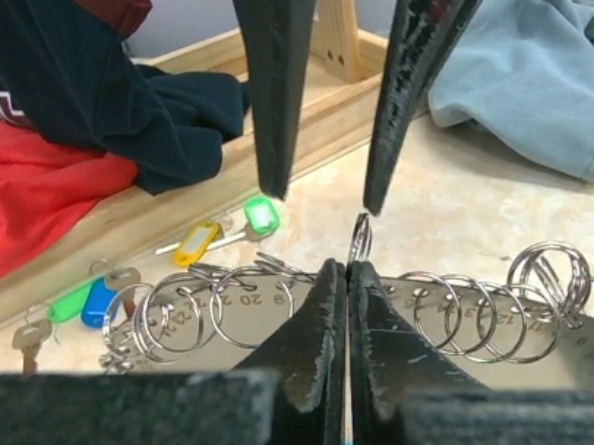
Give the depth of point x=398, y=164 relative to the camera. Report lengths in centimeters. 48.2 cm
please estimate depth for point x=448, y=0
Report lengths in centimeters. 11.2 cm
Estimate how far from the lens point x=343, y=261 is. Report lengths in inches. 15.9 in
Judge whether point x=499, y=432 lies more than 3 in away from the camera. No
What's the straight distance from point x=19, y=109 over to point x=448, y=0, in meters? 0.386 m
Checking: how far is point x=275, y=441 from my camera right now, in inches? 1.6 in
